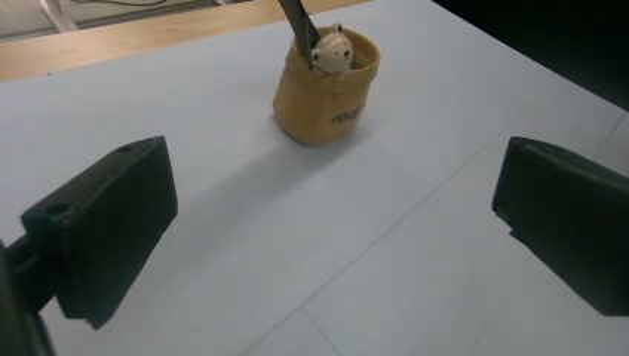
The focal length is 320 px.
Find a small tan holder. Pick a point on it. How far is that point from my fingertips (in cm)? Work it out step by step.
Where the fingertips would meet: pixel (328, 164), depth ≈ 10.8 cm
Small tan holder: pixel (318, 101), depth ≈ 25.8 cm
Ahead = object depth - fingertip depth = 25.8 - 10.8 = 15.0 cm
Right of the fingertips ≈ -0.2 cm
Down from the fingertips ≈ -5.7 cm
Straight-line distance = √(ahead² + right² + down²) = √(15.0² + (-0.2)² + (-5.7)²) = 16.0 cm
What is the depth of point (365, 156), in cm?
30.4
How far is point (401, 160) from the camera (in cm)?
30.9
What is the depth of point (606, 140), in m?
0.413
